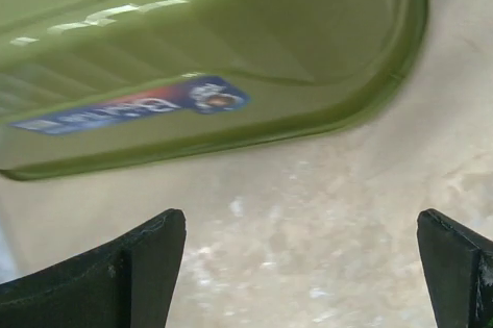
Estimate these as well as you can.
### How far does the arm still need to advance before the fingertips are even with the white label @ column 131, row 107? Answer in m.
0.068

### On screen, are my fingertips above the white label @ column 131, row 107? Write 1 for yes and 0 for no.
0

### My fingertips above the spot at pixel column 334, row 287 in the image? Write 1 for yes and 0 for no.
1

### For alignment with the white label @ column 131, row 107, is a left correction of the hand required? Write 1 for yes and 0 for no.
1

